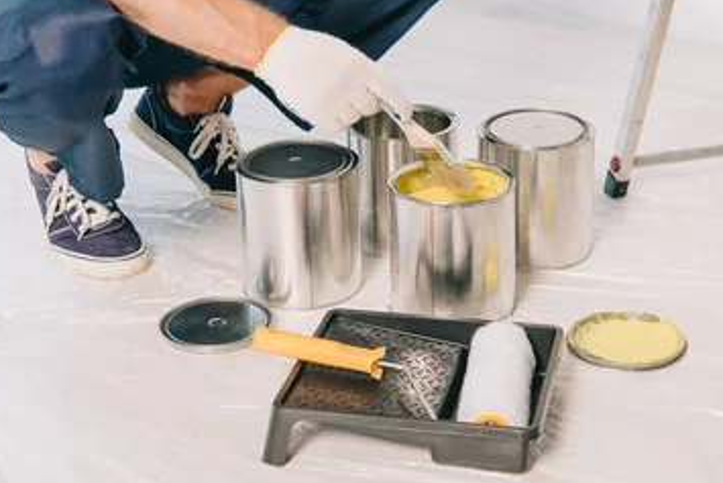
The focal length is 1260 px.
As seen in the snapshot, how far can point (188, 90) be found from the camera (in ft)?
7.14

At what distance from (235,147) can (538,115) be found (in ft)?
1.77

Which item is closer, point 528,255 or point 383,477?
point 383,477

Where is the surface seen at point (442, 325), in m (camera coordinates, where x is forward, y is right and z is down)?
(1.67, 0.11, 0.11)

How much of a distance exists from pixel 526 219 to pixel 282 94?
453 mm

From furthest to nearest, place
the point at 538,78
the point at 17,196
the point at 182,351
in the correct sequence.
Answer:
the point at 538,78, the point at 17,196, the point at 182,351

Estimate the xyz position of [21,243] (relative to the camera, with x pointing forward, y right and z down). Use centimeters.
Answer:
(210, -56, 0)

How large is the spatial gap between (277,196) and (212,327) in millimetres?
209

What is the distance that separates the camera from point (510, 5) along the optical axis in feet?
10.7

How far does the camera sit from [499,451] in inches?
57.4

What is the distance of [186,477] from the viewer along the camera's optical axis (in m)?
1.49

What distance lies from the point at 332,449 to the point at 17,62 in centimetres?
72

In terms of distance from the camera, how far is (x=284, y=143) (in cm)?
193

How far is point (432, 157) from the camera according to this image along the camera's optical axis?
185 cm

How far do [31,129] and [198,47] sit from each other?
313mm

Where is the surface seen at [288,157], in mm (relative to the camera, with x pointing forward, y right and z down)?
(1906, -110, -126)

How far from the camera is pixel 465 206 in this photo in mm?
1694

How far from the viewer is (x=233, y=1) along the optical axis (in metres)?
1.73

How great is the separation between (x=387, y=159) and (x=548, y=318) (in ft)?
1.23

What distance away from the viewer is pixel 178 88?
219cm

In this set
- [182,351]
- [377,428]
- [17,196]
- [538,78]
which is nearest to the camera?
[377,428]

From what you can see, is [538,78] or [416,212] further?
[538,78]

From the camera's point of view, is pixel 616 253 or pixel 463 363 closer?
pixel 463 363
